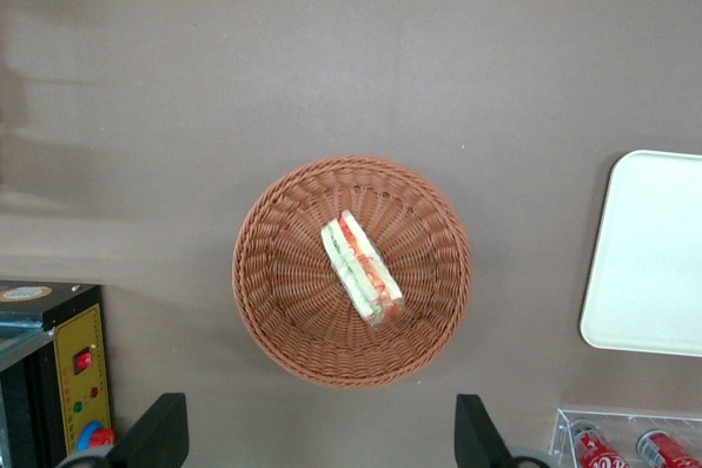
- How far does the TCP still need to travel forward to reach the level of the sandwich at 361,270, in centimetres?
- 34.2 cm
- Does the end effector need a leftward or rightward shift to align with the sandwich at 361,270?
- Right
